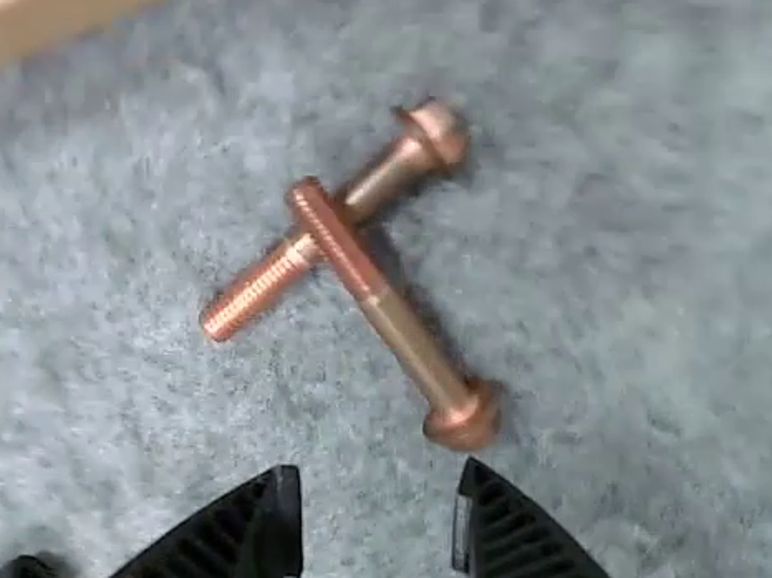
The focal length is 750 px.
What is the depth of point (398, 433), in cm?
19.3
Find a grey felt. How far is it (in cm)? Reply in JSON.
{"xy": [650, 257], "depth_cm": 18.3}
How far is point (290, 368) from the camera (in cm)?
18.9
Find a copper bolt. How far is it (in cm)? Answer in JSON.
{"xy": [461, 419], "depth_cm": 17.7}
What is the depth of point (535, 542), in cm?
11.0
